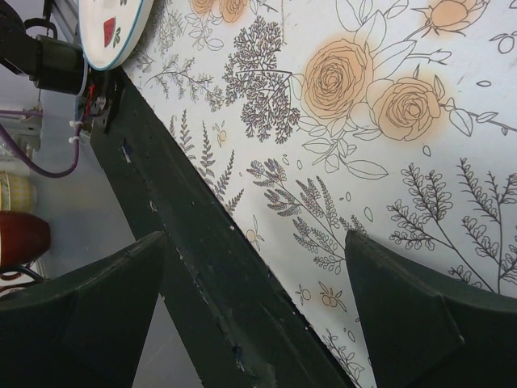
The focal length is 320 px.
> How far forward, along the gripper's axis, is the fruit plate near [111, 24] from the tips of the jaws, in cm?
Approximately 29.0 centimetres.
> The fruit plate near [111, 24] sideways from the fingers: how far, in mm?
164 millimetres to the left.
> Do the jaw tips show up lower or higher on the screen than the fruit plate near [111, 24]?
Lower.
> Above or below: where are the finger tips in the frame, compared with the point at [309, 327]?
Above.
